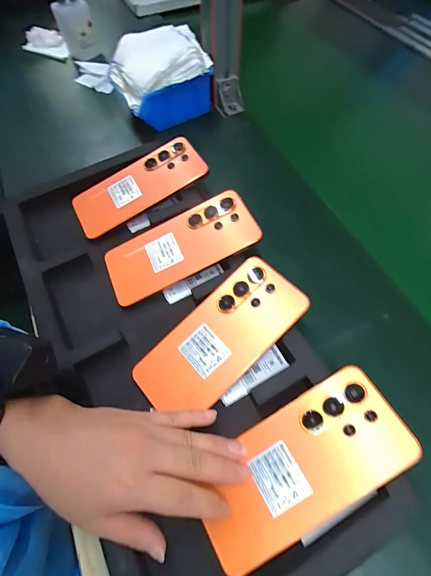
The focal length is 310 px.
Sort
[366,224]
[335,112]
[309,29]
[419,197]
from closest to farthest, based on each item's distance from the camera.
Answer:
1. [309,29]
2. [335,112]
3. [419,197]
4. [366,224]

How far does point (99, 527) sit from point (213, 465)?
8.5 cm

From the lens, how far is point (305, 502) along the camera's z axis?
23.0 cm

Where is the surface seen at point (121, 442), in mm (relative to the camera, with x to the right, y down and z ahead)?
(-66, 109, 216)

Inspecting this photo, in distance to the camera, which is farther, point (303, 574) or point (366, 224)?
point (366, 224)

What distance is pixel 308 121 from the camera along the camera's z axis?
1.296m

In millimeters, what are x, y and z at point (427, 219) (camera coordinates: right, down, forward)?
(984, -318, 1426)

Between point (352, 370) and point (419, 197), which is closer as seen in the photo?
point (352, 370)

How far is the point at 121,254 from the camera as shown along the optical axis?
354mm

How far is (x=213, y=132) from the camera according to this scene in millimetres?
517

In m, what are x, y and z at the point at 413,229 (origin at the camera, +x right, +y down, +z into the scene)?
(0.975, -0.287, 1.512)

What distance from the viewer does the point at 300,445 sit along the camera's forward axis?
0.244 metres

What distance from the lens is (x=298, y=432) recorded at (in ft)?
0.810

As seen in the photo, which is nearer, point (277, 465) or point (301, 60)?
point (277, 465)

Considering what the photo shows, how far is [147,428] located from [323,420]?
13.8 cm

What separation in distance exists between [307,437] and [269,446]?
31 mm

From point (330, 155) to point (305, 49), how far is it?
1.657 ft

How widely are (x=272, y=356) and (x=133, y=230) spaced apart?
0.229 meters

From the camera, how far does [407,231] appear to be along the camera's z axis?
1541 mm

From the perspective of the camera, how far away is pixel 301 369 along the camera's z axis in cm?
27.6

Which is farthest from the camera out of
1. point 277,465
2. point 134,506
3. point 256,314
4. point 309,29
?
point 309,29

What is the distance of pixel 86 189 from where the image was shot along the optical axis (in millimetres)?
404
